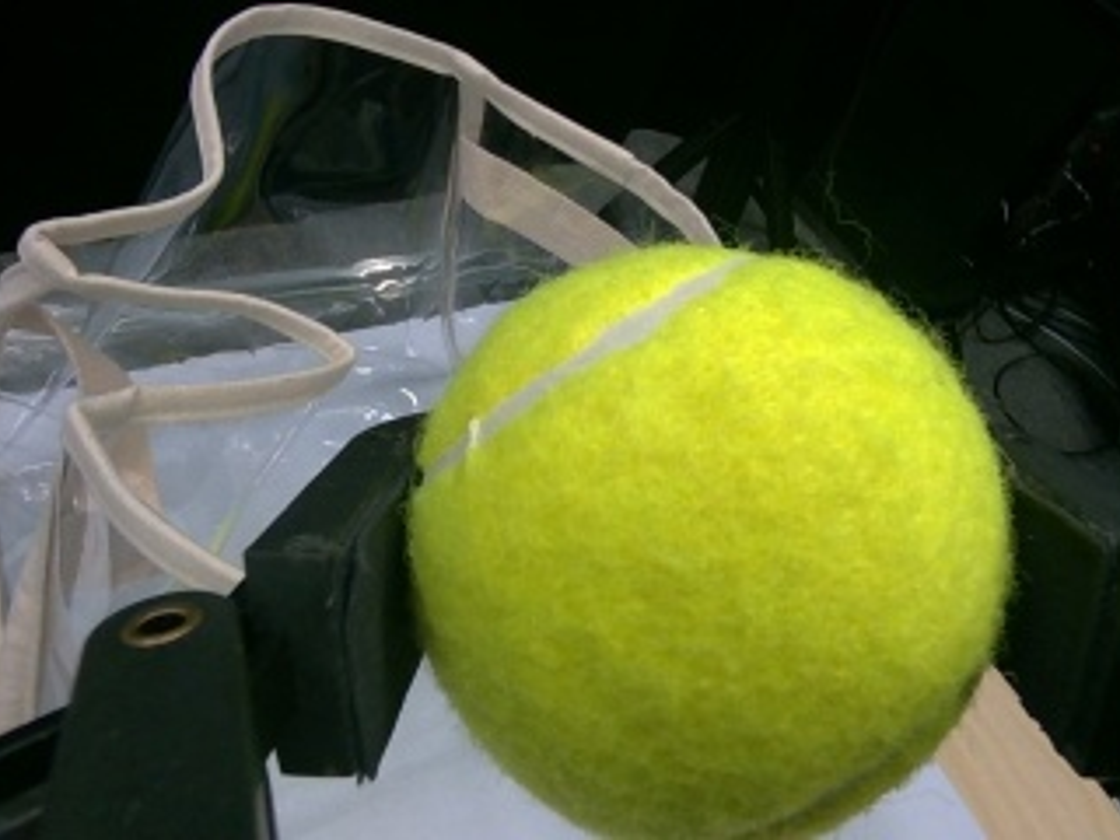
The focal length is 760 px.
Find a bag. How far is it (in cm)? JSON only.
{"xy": [215, 355], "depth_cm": 42.3}
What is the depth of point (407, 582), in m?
0.083
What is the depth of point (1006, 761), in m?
0.412
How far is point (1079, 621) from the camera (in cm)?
7.3
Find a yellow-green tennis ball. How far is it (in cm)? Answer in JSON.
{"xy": [712, 498], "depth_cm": 6.6}
